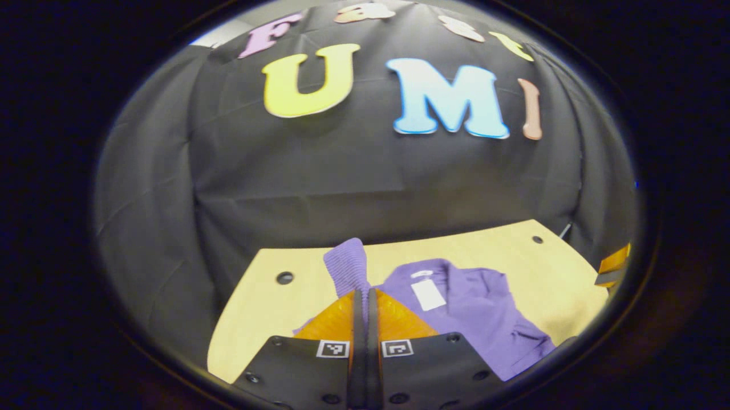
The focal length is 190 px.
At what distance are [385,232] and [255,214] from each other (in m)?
0.53

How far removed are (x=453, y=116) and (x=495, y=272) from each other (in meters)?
0.55

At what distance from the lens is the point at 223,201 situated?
0.64 metres

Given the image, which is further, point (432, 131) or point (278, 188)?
point (278, 188)

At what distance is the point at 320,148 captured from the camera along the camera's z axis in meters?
0.55

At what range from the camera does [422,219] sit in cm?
61.7

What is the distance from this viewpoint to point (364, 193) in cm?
59.2

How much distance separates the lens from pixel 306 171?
577 millimetres

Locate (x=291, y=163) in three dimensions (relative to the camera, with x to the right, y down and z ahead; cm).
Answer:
(-25.4, -17.0, 57.2)

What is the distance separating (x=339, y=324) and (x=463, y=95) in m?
0.70

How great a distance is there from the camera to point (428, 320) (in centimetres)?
28.5

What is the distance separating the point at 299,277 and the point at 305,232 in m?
0.24

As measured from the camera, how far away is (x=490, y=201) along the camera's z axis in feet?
1.94

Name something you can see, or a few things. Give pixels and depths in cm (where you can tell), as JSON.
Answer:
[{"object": "white tag", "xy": [428, 294], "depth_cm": 36.4}, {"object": "light wooden table", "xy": [256, 302], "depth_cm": 35.3}, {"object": "garment", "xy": [479, 307], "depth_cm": 29.2}, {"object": "purple sleeve", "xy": [348, 266]}]

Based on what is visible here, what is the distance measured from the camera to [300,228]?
662mm

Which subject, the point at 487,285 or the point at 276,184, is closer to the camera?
the point at 487,285

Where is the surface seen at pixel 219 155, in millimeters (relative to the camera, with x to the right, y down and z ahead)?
(-649, -262, 576)

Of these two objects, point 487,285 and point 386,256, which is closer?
point 487,285
